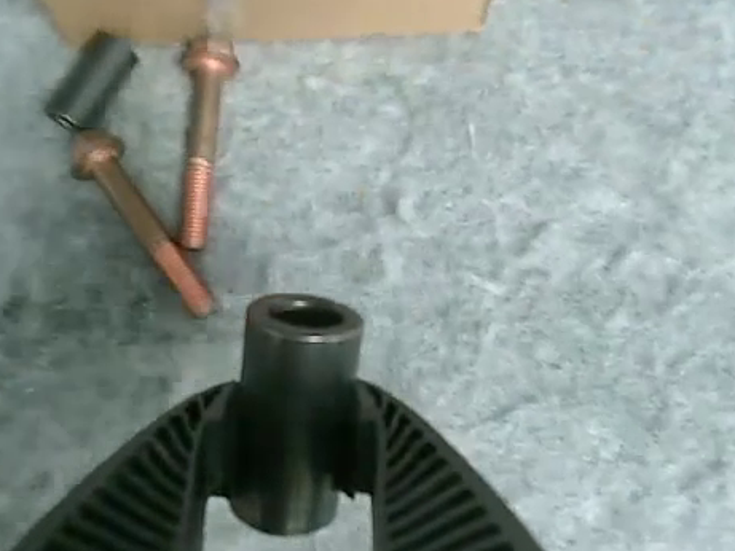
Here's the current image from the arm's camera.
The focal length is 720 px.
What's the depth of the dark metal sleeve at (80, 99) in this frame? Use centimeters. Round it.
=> The distance between the lens and the dark metal sleeve at (80, 99) is 25 centimeters.
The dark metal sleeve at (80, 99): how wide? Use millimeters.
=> The span of the dark metal sleeve at (80, 99) from edge to edge is 17 millimeters.
